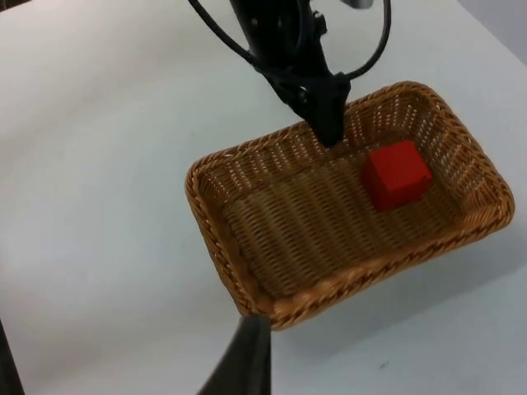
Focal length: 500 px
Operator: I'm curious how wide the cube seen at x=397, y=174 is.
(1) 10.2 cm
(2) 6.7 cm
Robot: 2
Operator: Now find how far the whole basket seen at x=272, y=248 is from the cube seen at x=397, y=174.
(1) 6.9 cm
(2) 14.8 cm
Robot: 2
